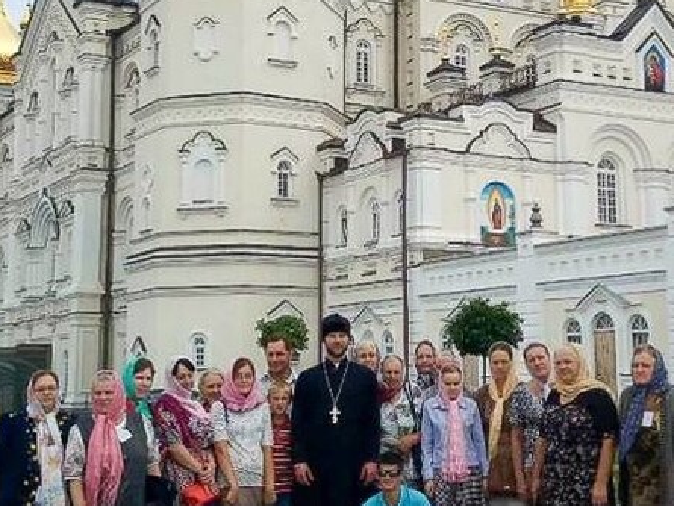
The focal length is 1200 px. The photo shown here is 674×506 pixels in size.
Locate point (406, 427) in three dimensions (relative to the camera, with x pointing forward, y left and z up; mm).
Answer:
(8222, -479, -1203)

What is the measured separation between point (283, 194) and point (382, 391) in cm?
2482

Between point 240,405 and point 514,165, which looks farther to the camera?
point 514,165

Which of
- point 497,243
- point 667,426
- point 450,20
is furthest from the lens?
point 450,20

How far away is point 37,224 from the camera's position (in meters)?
44.4

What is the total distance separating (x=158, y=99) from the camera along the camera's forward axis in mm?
33433

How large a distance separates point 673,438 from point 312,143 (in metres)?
26.6

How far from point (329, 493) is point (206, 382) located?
112 cm

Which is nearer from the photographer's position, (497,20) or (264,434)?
(264,434)

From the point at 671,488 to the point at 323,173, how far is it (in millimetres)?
26167

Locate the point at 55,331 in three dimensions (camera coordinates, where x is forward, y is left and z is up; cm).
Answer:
(4139, 954, -265)

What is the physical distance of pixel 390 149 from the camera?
29383 mm

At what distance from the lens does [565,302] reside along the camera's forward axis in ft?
81.1

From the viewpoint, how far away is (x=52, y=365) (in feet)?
135

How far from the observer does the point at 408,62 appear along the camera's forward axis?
125ft

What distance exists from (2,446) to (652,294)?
17.4 m

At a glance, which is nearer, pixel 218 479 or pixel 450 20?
pixel 218 479

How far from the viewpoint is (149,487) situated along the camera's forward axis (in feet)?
25.2

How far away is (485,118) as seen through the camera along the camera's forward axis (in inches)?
1134

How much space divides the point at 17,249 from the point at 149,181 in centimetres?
1472

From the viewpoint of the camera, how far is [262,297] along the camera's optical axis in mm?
32300

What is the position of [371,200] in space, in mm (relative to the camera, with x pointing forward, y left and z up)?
(30305, -884, 1322)

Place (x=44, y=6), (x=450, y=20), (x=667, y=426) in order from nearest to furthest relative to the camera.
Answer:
(x=667, y=426), (x=450, y=20), (x=44, y=6)
